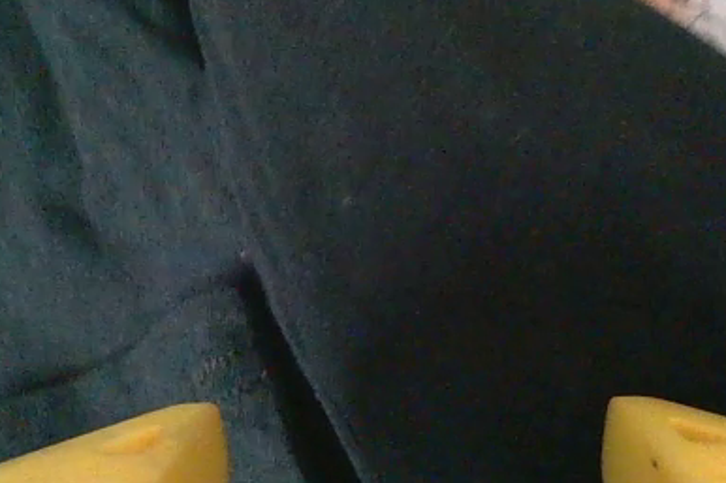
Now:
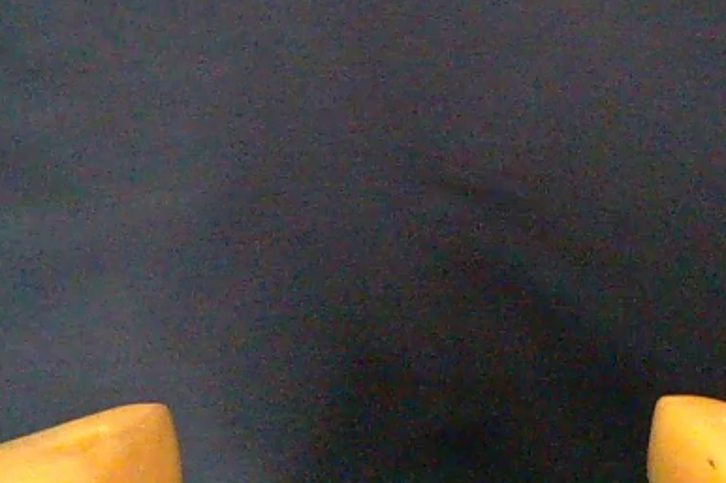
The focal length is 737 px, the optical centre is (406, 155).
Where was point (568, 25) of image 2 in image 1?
hidden
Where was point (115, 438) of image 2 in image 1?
on the gripper
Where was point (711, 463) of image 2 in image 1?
on the gripper
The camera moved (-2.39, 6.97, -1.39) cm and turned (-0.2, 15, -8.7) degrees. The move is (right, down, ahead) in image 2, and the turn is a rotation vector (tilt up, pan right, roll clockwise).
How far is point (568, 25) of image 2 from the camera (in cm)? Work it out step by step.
In image 1: hidden, so can't triangulate
Depth ≈ 13.3 cm
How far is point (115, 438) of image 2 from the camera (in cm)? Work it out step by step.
In image 1: it moves with the camera, so can't triangulate
Depth ≈ 7.9 cm
